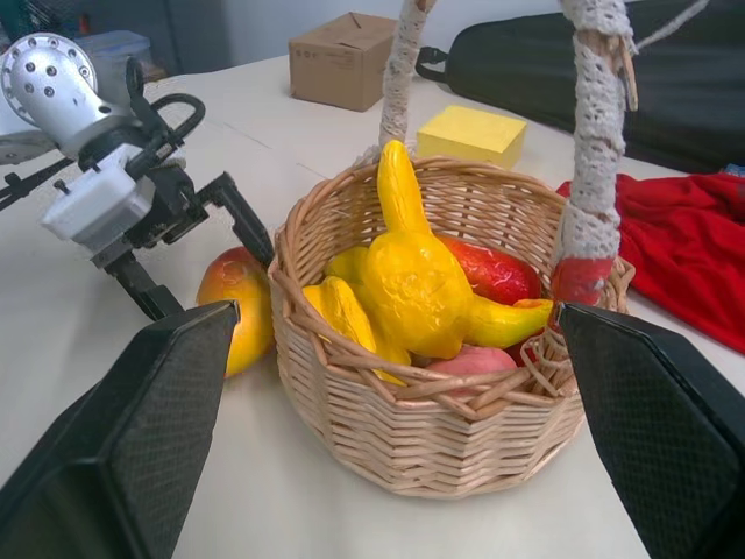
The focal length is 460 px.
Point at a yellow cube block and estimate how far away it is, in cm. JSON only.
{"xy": [461, 133], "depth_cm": 53.0}
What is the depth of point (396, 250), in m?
0.262
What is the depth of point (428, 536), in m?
0.227
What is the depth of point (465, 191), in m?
0.339
